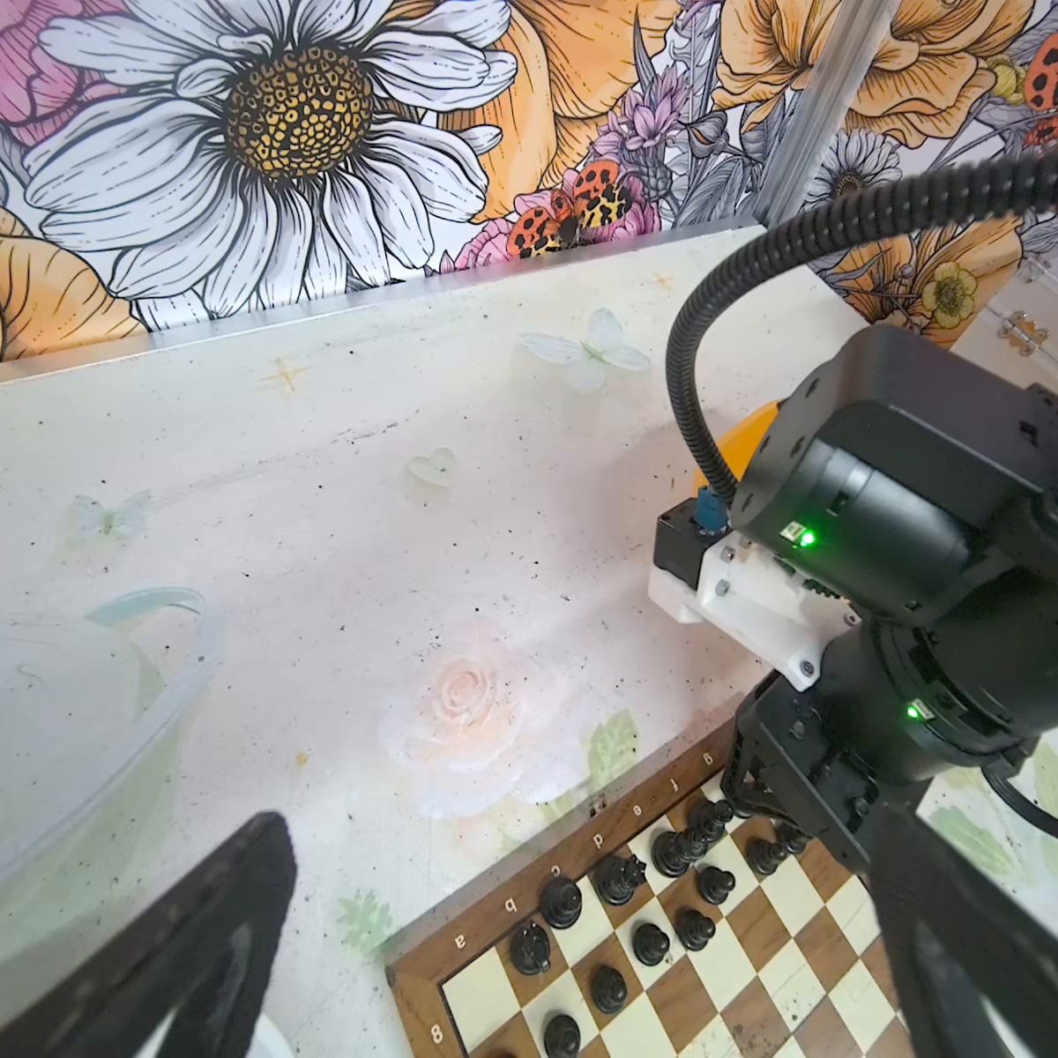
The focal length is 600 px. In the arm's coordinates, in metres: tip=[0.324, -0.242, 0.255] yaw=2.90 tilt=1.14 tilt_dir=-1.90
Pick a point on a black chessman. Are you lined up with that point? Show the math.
Black chessman: pixel (527, 949)
Going straight down, the gripper lands at: (482, 957)
Gap right in the picture: about 0.019 m
Gap up in the picture: about 0.003 m
Picture right, in the arm's axes = (cos(yaw), sin(yaw)) = (cos(2.90), sin(2.90)) = (-0.971, 0.239)
Picture up, in the arm's axes = (-sin(yaw), cos(yaw)) = (-0.239, -0.971)
Move = gap right * picture right + gap up * picture up = 0.019 * (-0.971, 0.239) + 0.003 * (-0.239, -0.971) = (-0.019, 0.002) m
Target = tip + move = (0.324, -0.242) + (-0.019, 0.002) = (0.305, -0.240) m
Length of the move = sqrt((-0.019)^2 + 0.002^2) = 0.019 m
Lined up (within 0.02 m)? 0.019 < 0.02, so yes
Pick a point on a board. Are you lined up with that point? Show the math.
Board: pixel (786, 989)
Going straight down, the gripper lands at: (482, 957)
Gap right in the picture: about 0.146 m
Gap up in the picture: about -0.012 m
Picture right, in the arm's axes = (cos(yaw), sin(yaw)) = (cos(2.90), sin(2.90)) = (-0.971, 0.239)
Picture up, in the arm's axes = (-sin(yaw), cos(yaw)) = (-0.239, -0.971)
Move = gap right * picture right + gap up * picture up = 0.146 * (-0.971, 0.239) + (-0.012) * (-0.239, -0.971) = (-0.139, 0.047) m
Target = tip + move = (0.324, -0.242) + (-0.139, 0.047) = (0.185, -0.195) m
Length of the move = sqrt((-0.139)^2 + 0.047^2) = 0.147 m
Lined up (within 0.02 m)? 0.147 >= 0.02, so no
